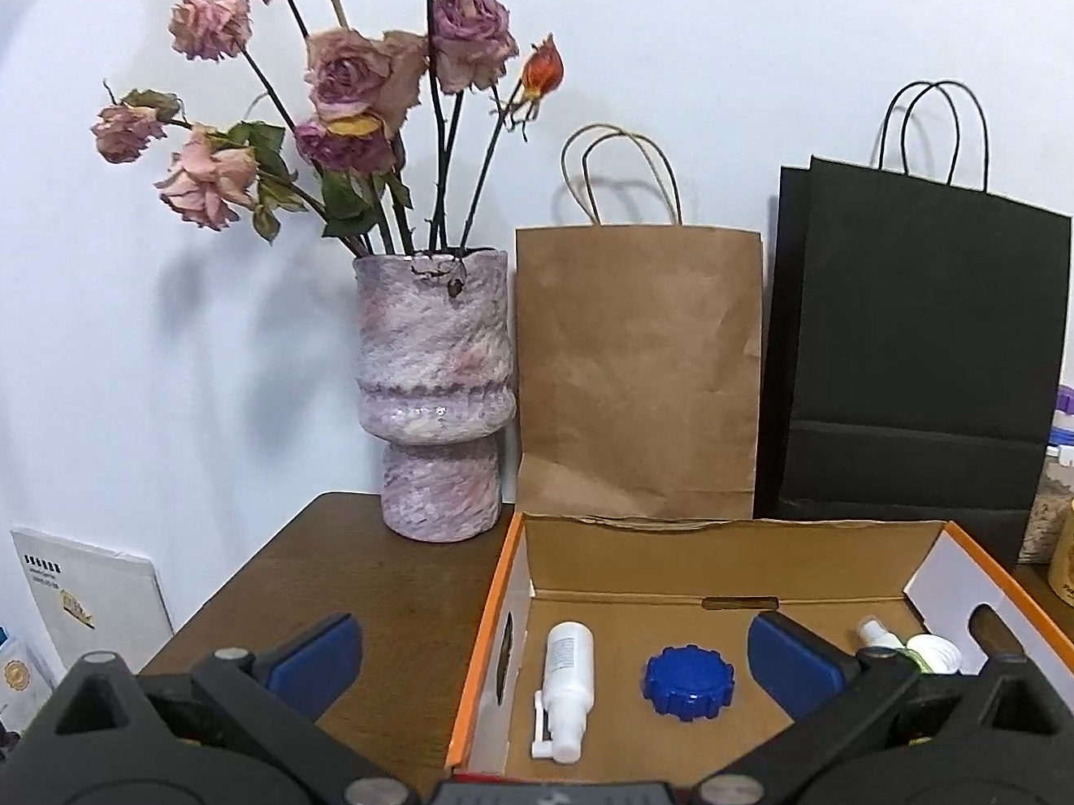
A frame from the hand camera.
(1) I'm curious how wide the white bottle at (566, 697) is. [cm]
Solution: 2.7 centimeters.
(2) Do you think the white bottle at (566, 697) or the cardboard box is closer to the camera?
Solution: The white bottle.
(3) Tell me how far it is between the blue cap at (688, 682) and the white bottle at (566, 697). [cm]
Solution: 7.3 centimeters.
